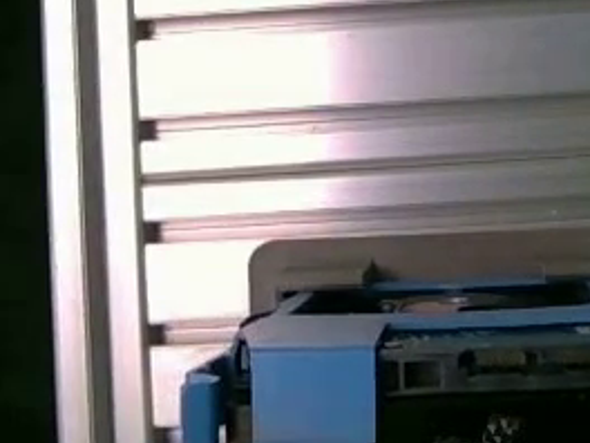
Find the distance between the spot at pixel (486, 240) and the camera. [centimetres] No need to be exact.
33 cm.
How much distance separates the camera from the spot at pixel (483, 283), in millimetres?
312 mm.
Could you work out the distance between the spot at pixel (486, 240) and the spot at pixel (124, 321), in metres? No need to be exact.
0.14 m.
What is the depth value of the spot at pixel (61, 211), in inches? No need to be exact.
14 in.
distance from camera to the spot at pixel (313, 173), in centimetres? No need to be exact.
35 cm.
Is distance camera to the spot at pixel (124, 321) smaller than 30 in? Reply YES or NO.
YES.
